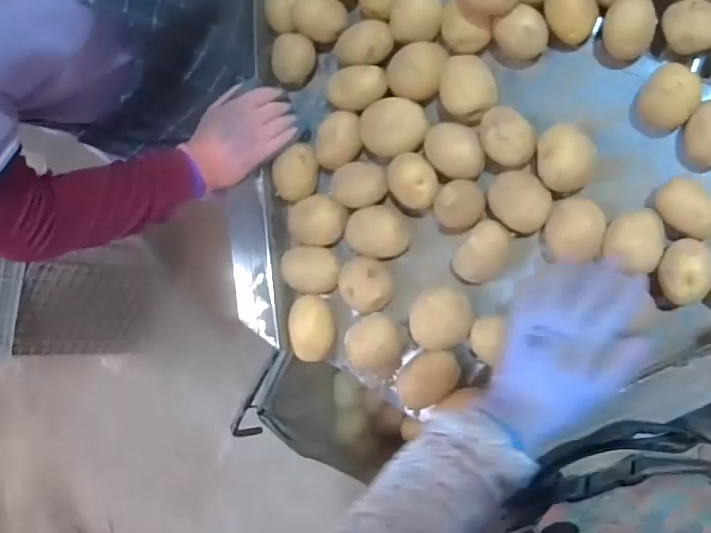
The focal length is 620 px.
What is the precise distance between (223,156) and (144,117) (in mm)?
105

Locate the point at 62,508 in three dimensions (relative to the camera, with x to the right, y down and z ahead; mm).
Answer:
(-1085, 894, 1947)

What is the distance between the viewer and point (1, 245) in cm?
52.2

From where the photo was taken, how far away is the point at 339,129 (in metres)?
0.649

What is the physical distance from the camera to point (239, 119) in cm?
66.0

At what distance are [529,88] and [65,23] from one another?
1.515ft

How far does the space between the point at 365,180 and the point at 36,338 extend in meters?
1.211

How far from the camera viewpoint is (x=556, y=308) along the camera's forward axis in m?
0.493

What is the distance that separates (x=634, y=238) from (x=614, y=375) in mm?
132

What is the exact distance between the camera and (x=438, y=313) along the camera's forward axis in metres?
0.604

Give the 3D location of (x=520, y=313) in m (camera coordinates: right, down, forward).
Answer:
(0.140, 0.042, 0.517)

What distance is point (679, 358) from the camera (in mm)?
495

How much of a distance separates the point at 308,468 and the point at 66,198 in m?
1.108

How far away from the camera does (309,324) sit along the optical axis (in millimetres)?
668

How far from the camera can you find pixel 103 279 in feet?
5.216

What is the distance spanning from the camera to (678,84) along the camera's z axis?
0.483 m

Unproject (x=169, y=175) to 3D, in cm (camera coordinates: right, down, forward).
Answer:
(-20.7, -9.5, 65.7)
